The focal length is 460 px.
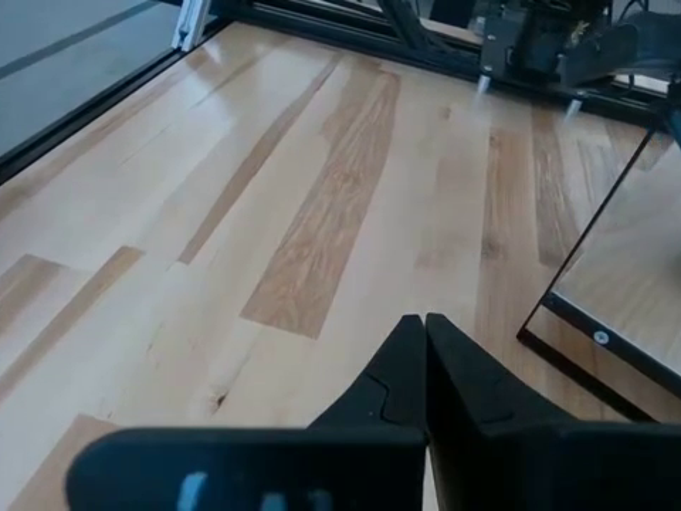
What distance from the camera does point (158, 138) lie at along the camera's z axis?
0.379 m

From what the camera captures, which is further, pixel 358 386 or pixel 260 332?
pixel 260 332

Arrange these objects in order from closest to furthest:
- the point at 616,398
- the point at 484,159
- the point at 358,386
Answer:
1. the point at 358,386
2. the point at 616,398
3. the point at 484,159

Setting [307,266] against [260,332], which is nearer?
[260,332]

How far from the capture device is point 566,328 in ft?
0.925

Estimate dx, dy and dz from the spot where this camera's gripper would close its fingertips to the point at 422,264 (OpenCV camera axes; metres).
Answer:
(0.038, -0.013, 0.204)

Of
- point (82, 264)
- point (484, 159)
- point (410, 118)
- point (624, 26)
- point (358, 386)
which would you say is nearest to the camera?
point (358, 386)

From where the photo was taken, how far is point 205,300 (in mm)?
271

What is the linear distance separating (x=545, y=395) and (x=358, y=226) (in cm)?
16.6

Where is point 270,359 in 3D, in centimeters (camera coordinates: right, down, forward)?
(-3.7, 5.6, 24.8)

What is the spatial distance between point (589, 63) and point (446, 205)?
0.167 metres

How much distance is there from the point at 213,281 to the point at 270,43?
36.9cm

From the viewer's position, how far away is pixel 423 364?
76 mm

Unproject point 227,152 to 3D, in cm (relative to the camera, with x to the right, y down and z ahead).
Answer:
(-9.0, -8.3, 37.7)

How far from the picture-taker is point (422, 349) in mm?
82

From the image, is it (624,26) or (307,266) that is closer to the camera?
(624,26)

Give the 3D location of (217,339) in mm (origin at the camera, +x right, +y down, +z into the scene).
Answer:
(-66, 46, 253)

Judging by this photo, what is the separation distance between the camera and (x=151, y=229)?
30.7cm

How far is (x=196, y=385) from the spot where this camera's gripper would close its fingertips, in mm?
161

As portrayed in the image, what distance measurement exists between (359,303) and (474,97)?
340 millimetres

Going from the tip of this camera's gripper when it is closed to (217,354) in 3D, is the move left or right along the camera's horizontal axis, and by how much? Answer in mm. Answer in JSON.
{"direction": "left", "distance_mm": 83}

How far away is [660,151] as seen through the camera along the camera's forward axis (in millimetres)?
472

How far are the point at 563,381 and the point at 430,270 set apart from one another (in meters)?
0.107

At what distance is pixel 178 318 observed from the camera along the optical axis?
26.0 cm

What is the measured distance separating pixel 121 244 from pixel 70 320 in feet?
0.194

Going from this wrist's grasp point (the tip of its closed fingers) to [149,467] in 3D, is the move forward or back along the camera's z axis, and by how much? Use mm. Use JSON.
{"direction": "back", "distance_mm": 72}

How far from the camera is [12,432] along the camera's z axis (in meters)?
0.210
